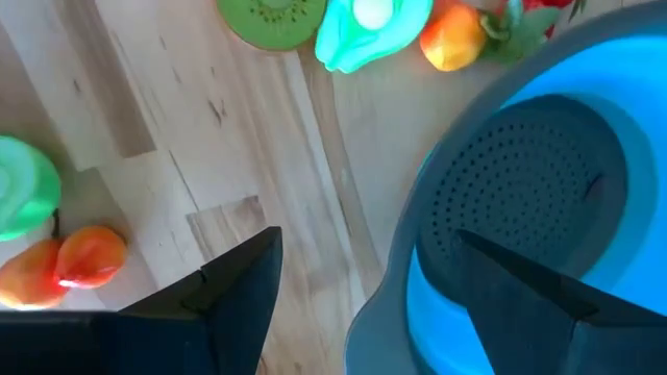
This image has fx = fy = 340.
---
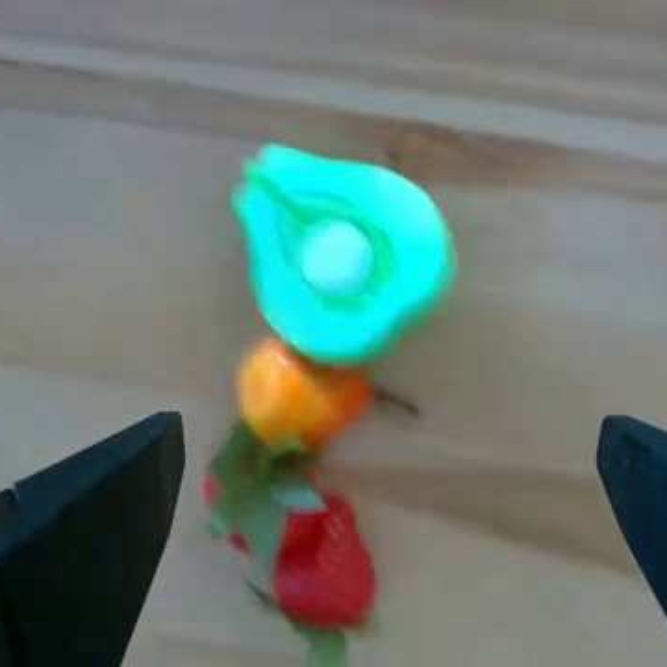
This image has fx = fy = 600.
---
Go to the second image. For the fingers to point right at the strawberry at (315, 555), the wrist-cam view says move down.
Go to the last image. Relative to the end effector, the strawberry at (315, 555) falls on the left.
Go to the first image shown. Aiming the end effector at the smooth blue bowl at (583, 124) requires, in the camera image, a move up.
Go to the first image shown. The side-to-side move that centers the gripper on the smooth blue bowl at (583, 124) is 0.134m to the right.
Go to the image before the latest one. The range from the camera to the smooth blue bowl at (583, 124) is 0.194m.
